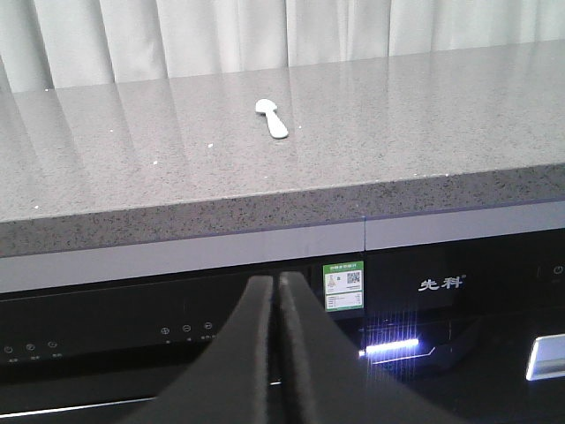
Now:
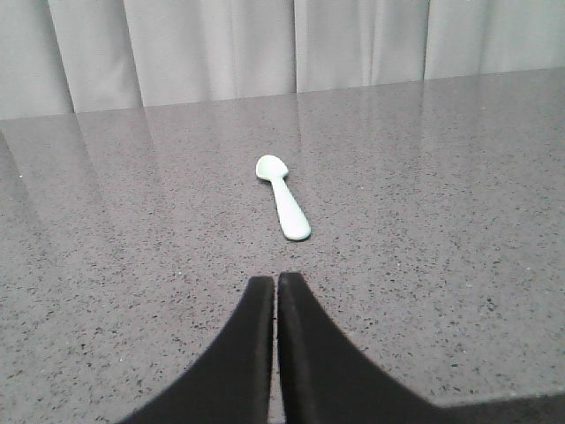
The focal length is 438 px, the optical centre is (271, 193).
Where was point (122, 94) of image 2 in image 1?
[152, 69]
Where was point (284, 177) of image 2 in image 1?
[274, 110]
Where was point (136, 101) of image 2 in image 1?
[163, 73]
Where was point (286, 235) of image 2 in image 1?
[273, 136]
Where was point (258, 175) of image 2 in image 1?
[256, 111]
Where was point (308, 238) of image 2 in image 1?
[286, 137]
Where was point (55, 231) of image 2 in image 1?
[126, 140]
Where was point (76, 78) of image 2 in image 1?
[117, 55]
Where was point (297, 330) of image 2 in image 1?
on the gripper
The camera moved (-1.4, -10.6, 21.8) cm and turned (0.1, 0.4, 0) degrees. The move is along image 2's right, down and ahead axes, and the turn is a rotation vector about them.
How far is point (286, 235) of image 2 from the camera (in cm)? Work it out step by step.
In image 1: (273, 136)
Lens distortion: small
Corrected for the turn = (273, 136) rotated by (-0.1, -0.4, 0) degrees = (270, 137)
Disparity in y = 137 - 235 = -98 px
Pixels from centre = 137 - 193 = -56 px
Depth = (focal length * move down - pixels from centre * move ahead) / disparity = (438 * (-10.6) - (-56) * 21.8) / (-98) = (-4642.8 - (-1220.8)) / (-98) = -3422 / (-98) = 34.9 cm
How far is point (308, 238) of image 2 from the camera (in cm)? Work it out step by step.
In image 1: (286, 137)
Lens distortion: small
Corrected for the turn = (286, 137) rotated by (-0.1, -0.4, 0) degrees = (283, 138)
Disparity in y = 138 - 238 = -100 px
Pixels from centre = 138 - 193 = -55 px
Depth = (focal length * move down - pixels from centre * move ahead) / disparity = (438 * (-10.6) - (-55) * 21.8) / (-100) = (-4642.8 - (-1199)) / (-100) = -3443.8 / (-100) = 34.4 cm
